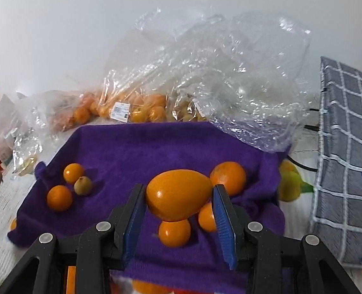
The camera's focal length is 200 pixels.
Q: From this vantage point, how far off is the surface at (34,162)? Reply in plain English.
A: The camera sees the surface at (34,162) at a depth of 34.8 centimetres.
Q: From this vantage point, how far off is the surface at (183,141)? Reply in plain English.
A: The camera sees the surface at (183,141) at a depth of 29.5 centimetres.
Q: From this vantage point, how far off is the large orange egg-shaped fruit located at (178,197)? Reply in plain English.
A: The camera sees the large orange egg-shaped fruit located at (178,197) at a depth of 10.8 centimetres.
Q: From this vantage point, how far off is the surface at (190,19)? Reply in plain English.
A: The camera sees the surface at (190,19) at a depth of 34.0 centimetres.
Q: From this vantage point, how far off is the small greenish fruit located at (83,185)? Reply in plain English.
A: The camera sees the small greenish fruit located at (83,185) at a depth of 24.7 centimetres.
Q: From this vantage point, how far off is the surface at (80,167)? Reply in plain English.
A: The camera sees the surface at (80,167) at a depth of 27.3 centimetres.
